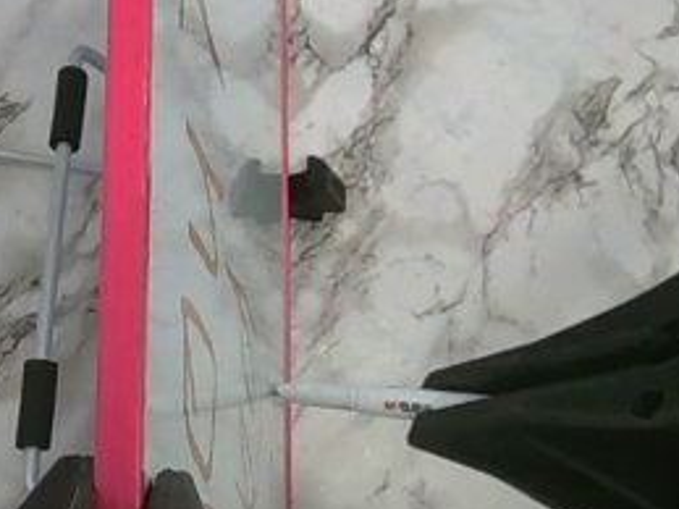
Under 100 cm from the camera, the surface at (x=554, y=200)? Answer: yep
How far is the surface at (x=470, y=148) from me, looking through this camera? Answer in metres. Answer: 0.512 m
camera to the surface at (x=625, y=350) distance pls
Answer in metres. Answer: 0.295 m
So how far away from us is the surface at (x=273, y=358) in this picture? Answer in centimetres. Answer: 35.4 cm
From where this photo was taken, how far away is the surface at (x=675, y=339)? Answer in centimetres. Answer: 28.8 cm
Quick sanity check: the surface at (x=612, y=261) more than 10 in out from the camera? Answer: yep
